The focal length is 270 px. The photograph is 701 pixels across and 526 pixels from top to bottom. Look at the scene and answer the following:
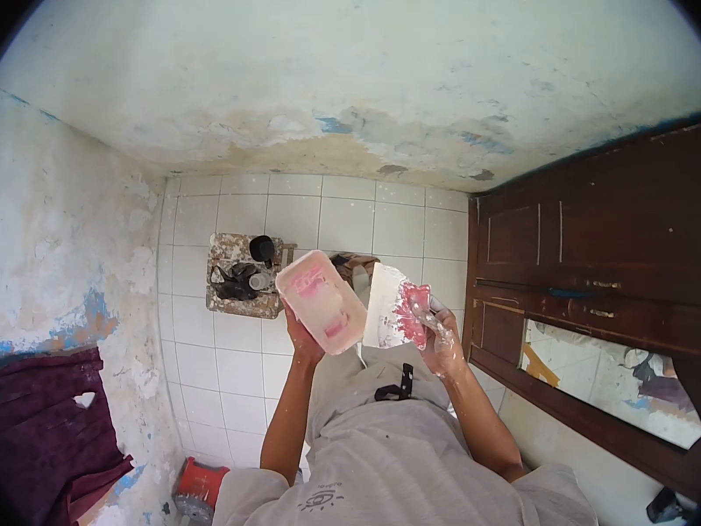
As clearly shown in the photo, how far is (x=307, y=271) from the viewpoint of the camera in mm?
549

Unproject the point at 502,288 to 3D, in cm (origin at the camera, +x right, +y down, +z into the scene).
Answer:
(75.6, 12.4, 118.9)

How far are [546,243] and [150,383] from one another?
2212mm

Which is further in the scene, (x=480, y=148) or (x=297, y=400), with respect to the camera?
(x=480, y=148)

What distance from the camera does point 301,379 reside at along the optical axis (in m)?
0.483

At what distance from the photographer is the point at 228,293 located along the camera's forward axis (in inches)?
33.07

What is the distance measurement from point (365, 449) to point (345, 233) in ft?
4.021

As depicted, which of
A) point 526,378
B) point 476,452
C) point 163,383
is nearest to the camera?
point 476,452

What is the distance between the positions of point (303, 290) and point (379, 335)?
0.727ft

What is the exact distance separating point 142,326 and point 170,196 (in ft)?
2.642

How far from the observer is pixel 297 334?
1.643 feet

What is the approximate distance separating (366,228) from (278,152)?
0.642 meters

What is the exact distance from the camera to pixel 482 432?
0.341 m

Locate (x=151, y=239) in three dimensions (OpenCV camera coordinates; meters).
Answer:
(-1.214, -0.155, 1.313)

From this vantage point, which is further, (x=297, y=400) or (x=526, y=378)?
(x=526, y=378)

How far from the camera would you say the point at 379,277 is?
405mm

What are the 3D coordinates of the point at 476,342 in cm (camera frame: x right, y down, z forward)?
(73.6, 45.9, 141.1)

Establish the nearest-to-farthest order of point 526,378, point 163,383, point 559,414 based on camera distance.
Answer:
1. point 559,414
2. point 526,378
3. point 163,383

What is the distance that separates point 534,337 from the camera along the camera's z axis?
159.3 centimetres

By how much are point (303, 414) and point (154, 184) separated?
60.53 inches

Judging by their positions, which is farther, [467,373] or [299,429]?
[299,429]

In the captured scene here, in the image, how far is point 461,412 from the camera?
37.6 centimetres

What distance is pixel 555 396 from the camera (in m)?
0.744
